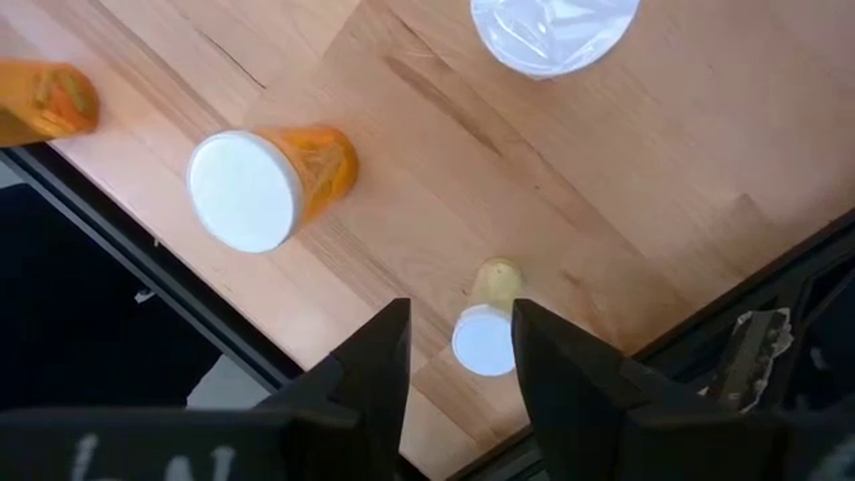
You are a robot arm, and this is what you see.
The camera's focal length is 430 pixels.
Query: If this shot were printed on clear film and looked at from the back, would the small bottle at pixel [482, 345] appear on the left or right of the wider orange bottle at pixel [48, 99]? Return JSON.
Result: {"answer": "left"}
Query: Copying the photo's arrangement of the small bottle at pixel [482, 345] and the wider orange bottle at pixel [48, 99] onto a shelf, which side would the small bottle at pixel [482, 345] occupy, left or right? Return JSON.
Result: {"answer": "right"}
